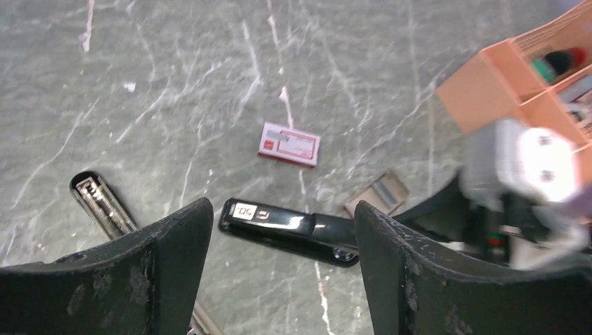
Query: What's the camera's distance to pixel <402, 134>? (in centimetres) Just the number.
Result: 40.7
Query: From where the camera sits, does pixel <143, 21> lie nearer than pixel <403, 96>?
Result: yes
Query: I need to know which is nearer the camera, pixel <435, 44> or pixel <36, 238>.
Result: pixel <36, 238>
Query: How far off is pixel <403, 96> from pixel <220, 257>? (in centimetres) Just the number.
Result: 32.6
